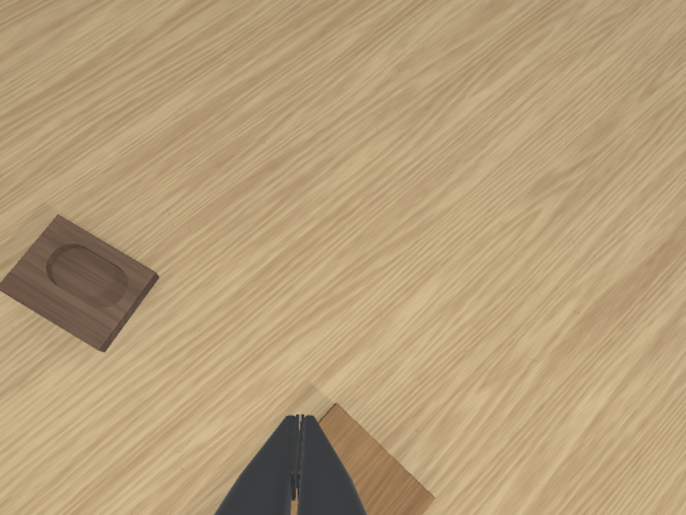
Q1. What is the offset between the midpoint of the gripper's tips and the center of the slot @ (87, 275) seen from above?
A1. approximately 0.15 m

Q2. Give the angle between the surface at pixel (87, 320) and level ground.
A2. approximately 0°

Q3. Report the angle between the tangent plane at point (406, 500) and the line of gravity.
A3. approximately 90°

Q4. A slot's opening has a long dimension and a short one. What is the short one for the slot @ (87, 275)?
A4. approximately 0.03 m

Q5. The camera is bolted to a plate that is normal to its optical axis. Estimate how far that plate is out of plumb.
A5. approximately 69°

